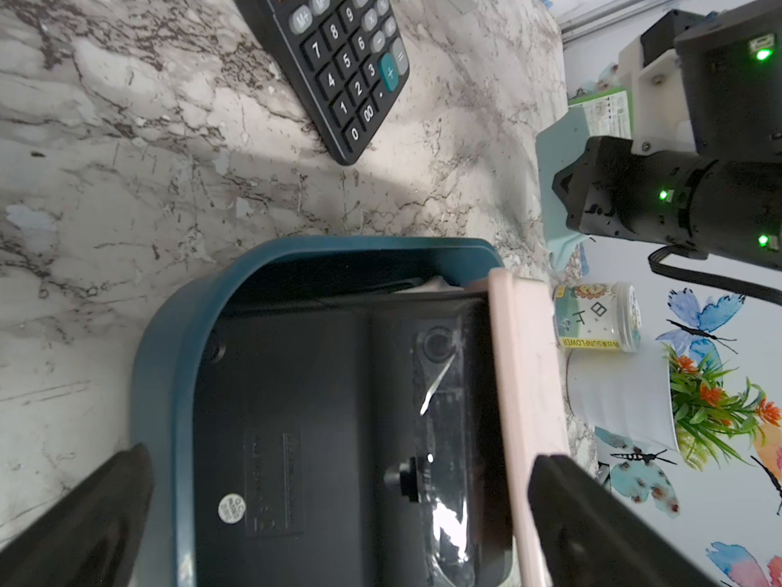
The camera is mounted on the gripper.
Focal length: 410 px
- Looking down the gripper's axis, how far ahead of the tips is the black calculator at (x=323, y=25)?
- around 19.2 cm
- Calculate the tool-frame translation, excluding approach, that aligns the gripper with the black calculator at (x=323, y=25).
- 0.8 cm to the left, 8.4 cm up
